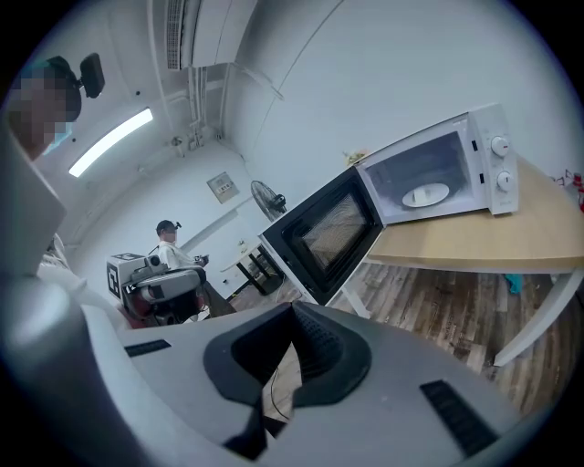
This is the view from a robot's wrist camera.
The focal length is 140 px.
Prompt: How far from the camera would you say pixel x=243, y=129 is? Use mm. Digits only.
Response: 2063

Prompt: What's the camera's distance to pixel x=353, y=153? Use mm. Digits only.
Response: 554

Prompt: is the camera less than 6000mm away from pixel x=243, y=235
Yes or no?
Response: Yes.

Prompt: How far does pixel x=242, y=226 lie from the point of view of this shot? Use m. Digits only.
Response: 2.829

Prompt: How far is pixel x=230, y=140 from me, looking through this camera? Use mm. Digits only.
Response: 2682

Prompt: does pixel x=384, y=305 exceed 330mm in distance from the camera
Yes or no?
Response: Yes.

